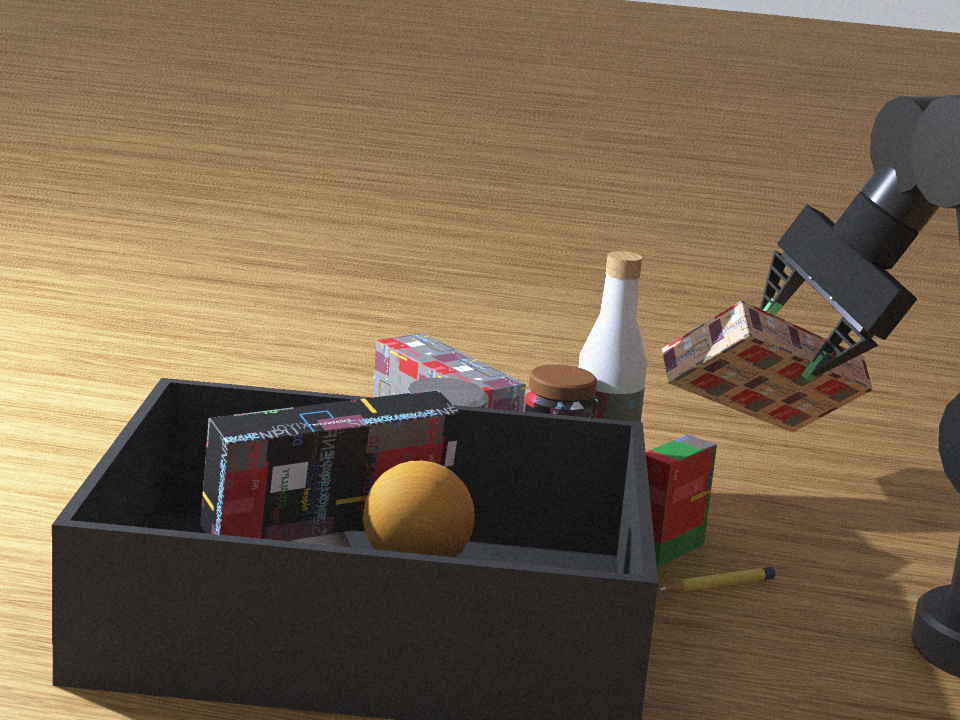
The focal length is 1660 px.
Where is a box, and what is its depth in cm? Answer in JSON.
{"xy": [680, 495], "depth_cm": 138.2}
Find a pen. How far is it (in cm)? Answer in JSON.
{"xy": [722, 580], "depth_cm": 135.5}
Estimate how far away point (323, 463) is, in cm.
120.0
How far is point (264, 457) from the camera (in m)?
1.172
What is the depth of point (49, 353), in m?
1.775
